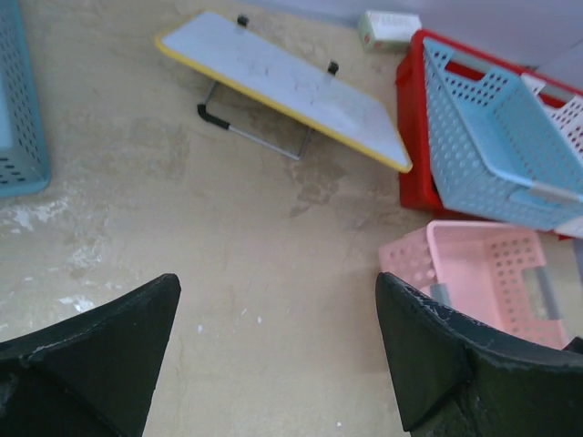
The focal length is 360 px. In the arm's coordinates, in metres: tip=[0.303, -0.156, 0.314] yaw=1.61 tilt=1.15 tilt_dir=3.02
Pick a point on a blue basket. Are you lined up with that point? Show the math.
Blue basket: pixel (25, 172)
Spot straight below the gripper: (199, 312)
Offset right in the image ~ -0.188 m
Offset up in the image ~ 0.132 m
Image right, in the arm's axes = (cos(yaw), sin(yaw)) = (cos(1.61), sin(1.61)) = (-0.039, 0.999)
Image up, in the arm's axes = (-sin(yaw), cos(yaw)) = (-0.999, -0.039)
Move = offset right * image right + offset up * image up = -0.188 * (-0.039, 0.999) + 0.132 * (-0.999, -0.039) = (-0.125, -0.193) m
Target = tip + move = (0.303, -0.156) + (-0.125, -0.193) = (0.178, -0.349) m
Distance to move = sqrt((-0.125)**2 + (-0.193)**2) = 0.230 m
Lined up (within 0.02 m)? 0.230 >= 0.02, so no
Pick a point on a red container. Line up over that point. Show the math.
Red container: pixel (420, 195)
Spot straight below the gripper: (199, 312)
Offset right in the image ~ 0.271 m
Offset up in the image ~ 0.153 m
Image right, in the arm's axes = (cos(yaw), sin(yaw)) = (cos(1.61), sin(1.61)) = (-0.039, 0.999)
Image up, in the arm's axes = (-sin(yaw), cos(yaw)) = (-0.999, -0.039)
Move = offset right * image right + offset up * image up = 0.271 * (-0.039, 0.999) + 0.153 * (-0.999, -0.039) = (-0.163, 0.265) m
Target = tip + move = (0.303, -0.156) + (-0.163, 0.265) = (0.140, 0.109) m
Distance to move = sqrt((-0.163)**2 + 0.265**2) = 0.311 m
Lined up to begin with (within 0.02 m)? 0.311 >= 0.02, so no
